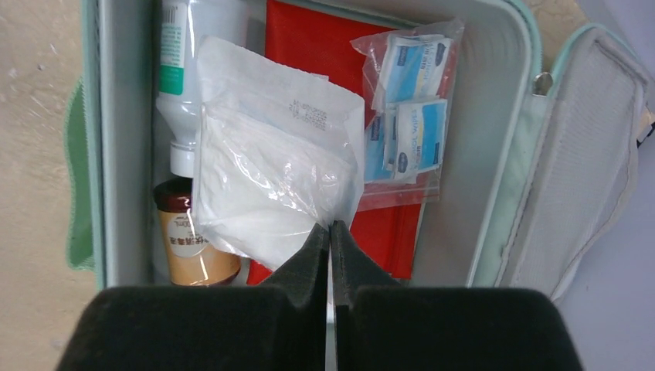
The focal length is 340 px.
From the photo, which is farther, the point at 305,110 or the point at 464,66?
the point at 464,66

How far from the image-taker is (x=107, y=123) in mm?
139

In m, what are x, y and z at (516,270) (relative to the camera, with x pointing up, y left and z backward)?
(-0.053, -0.121, -0.220)

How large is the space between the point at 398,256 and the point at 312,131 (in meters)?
0.159

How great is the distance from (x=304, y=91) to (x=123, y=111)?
0.276ft

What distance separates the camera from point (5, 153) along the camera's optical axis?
20.0 centimetres

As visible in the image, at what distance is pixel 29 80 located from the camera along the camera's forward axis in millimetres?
193

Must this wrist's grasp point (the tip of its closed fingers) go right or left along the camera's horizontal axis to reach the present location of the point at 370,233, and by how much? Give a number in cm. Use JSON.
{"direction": "right", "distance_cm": 2.9}

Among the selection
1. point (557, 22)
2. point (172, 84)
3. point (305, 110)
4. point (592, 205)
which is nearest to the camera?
point (305, 110)

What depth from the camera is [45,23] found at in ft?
0.617

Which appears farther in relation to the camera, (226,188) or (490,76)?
(490,76)

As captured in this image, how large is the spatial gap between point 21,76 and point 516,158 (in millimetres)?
298

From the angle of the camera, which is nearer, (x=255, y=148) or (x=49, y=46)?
(x=255, y=148)

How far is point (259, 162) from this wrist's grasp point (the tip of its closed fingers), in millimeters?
43

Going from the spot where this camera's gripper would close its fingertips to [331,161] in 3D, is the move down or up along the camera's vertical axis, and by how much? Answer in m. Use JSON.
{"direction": "up", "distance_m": 0.028}

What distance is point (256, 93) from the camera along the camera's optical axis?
14.7 cm

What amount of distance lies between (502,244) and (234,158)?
0.179m

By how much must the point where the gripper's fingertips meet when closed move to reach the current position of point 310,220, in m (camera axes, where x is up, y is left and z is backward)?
(0.002, 0.009, -0.001)

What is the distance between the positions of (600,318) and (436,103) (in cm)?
30.5

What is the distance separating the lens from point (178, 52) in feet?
0.547

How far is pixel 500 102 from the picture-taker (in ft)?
0.690

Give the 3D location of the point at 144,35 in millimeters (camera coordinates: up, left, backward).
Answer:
(77, 93, -163)

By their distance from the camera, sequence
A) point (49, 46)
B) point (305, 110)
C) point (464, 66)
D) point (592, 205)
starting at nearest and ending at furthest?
point (305, 110) → point (49, 46) → point (464, 66) → point (592, 205)

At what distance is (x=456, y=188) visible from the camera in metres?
0.244

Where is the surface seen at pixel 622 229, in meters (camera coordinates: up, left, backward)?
(-0.043, -0.323, -0.370)

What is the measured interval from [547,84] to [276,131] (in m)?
0.161

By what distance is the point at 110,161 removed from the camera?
5.67 inches
